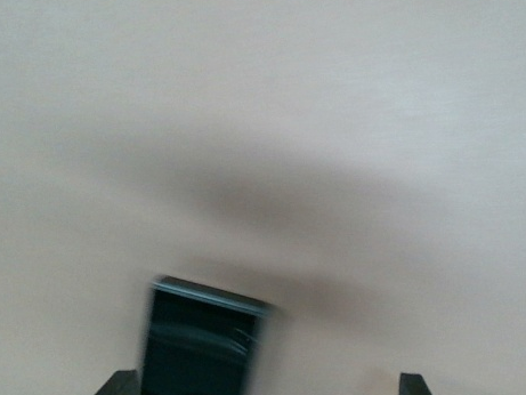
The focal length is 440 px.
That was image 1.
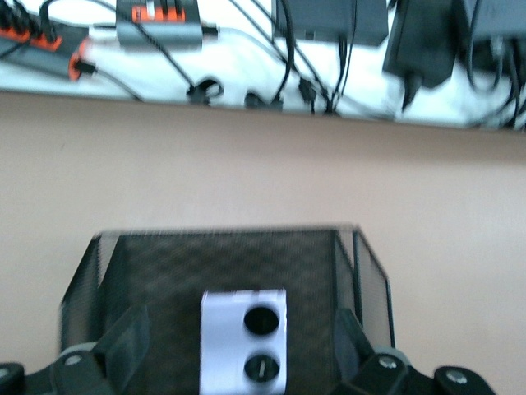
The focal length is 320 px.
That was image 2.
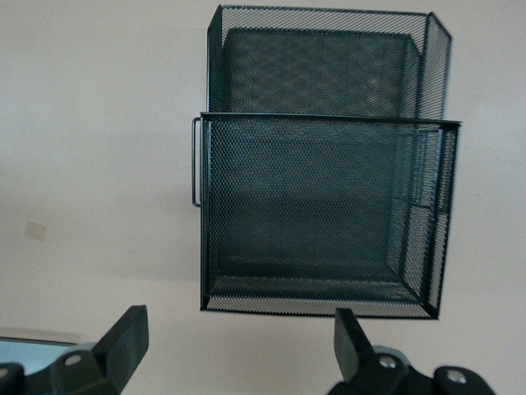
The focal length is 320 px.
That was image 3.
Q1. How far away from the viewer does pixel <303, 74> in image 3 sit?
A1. About 44.1 cm

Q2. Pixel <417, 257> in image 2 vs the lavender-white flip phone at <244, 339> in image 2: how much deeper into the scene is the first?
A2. About 13.5 cm

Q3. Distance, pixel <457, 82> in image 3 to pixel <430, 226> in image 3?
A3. About 23.9 cm

